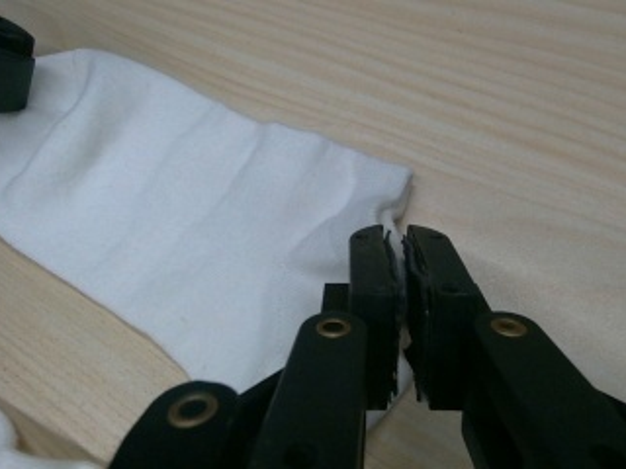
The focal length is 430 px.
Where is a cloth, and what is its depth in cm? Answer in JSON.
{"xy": [188, 208], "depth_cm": 14.4}
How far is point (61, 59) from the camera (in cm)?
17.8
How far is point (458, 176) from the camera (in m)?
0.141
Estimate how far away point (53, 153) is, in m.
0.154
